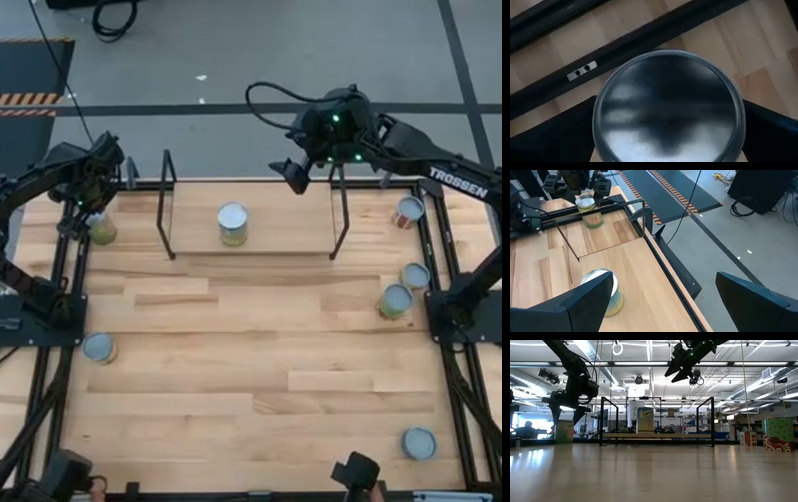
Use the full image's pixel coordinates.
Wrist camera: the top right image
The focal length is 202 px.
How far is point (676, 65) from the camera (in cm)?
8.7
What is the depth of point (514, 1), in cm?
17.9
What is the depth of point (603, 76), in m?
0.186
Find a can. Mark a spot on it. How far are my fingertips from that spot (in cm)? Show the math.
Where the fingertips would meet: at (668, 106), depth ≈ 11.0 cm
Can: at (667, 115), depth ≈ 8.8 cm
Ahead = object depth - fingertip depth = 8.8 - 11.0 = -2.2 cm
Right of the fingertips ≈ -0.3 cm
Down from the fingertips ≈ 0.0 cm
Straight-line distance = √(ahead² + right² + down²) = √((-2.2)² + (-0.3)² + 0.0²) = 2.2 cm
